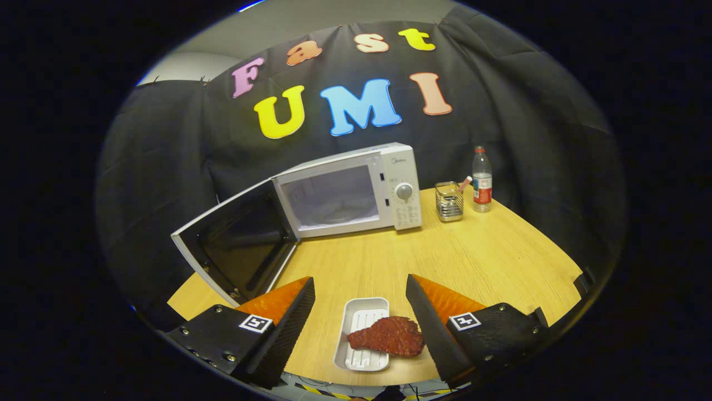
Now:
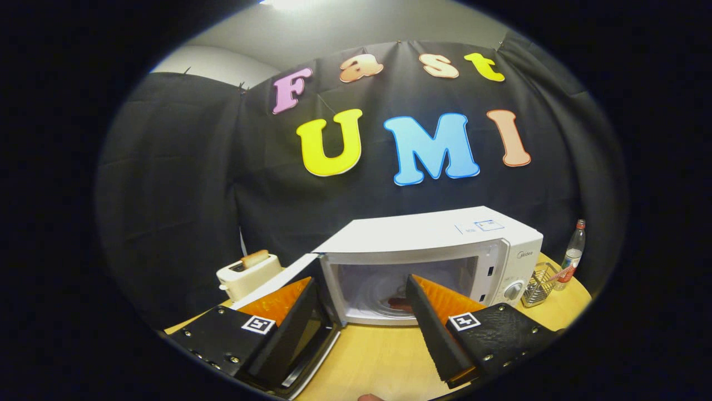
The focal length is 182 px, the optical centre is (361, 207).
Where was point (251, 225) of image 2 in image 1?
[225, 191]
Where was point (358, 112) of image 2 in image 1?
[301, 87]
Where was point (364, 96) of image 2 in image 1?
[306, 74]
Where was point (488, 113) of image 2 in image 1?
[411, 76]
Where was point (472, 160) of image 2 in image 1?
[394, 112]
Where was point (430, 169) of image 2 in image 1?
[359, 121]
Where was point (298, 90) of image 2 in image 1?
[253, 76]
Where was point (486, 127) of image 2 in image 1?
[408, 87]
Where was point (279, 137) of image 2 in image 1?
[240, 115]
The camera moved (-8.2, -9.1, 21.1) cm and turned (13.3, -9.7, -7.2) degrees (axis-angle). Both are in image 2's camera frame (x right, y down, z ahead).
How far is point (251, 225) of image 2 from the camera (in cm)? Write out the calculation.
Match in image 1: (225, 191)
Lens distortion: too large to triangulate
Depth by eye ≈ 81.7 cm
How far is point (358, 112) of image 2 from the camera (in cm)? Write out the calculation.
Match in image 1: (301, 87)
Lens distortion: too large to triangulate
Depth by eye ≈ 66.4 cm
